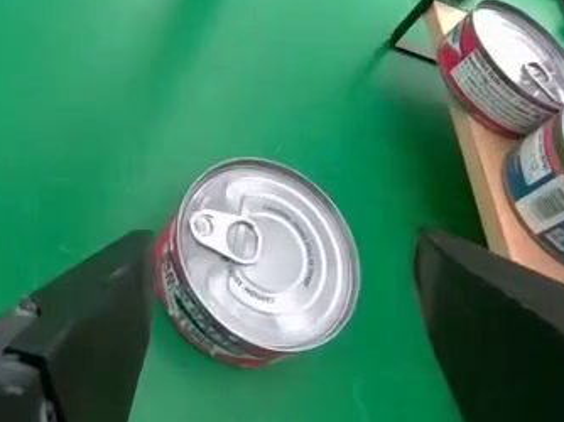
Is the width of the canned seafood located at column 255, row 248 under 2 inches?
no
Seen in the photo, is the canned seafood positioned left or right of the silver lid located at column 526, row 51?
left
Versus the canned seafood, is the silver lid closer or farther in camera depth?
farther
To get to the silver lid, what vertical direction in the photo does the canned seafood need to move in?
up
